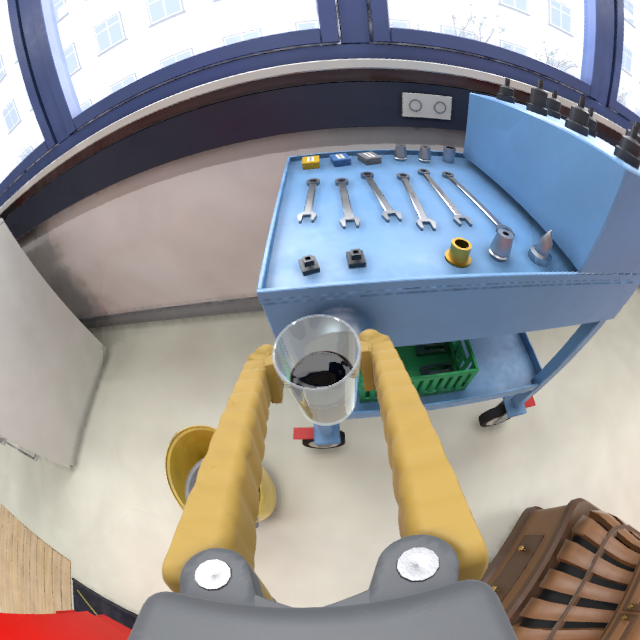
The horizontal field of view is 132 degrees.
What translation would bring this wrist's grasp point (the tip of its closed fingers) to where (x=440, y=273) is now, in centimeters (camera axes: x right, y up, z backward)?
(15.1, 9.4, -9.1)

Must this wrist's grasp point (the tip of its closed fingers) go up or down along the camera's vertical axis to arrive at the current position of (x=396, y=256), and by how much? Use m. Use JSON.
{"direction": "up", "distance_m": 0.119}

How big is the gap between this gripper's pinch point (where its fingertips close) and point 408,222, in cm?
28.7

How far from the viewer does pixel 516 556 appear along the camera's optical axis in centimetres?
46.5

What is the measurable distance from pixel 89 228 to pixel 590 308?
174.0cm

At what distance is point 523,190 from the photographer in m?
0.378

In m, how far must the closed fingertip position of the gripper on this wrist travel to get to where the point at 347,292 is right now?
0.113

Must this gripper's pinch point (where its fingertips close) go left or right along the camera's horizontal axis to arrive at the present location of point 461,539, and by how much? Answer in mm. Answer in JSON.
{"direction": "right", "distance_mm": 33}

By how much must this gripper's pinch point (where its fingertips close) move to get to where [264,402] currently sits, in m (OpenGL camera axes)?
(-0.035, -0.016, 0.064)

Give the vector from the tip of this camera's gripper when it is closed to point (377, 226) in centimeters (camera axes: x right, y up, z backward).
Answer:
(8.7, 17.7, -16.7)

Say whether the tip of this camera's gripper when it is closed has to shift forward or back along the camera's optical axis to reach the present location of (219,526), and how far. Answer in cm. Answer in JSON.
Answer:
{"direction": "back", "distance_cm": 17.1}

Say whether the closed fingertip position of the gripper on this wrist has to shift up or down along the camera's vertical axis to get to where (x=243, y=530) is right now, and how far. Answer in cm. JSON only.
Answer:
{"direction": "down", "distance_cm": 3.2}

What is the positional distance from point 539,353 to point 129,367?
7.014 ft

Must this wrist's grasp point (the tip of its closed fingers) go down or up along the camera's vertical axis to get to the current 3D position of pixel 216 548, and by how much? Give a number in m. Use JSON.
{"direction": "down", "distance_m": 0.021}

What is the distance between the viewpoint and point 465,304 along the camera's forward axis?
334 millimetres

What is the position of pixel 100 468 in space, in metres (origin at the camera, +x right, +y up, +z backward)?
(-1.054, -0.713, -0.903)

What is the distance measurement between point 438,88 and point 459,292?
71.9cm

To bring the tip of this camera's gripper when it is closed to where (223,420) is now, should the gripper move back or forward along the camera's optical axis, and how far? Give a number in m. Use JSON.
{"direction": "back", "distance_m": 0.107}

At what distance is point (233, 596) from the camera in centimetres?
3.5

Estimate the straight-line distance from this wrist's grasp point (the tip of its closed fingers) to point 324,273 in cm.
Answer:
14.4
